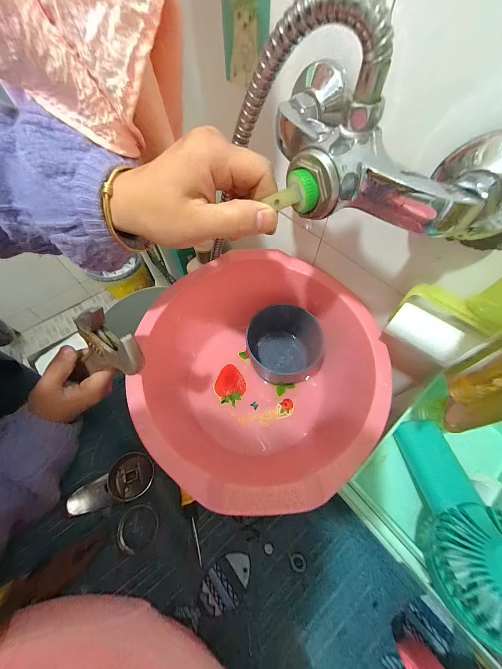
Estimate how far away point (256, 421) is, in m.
0.260
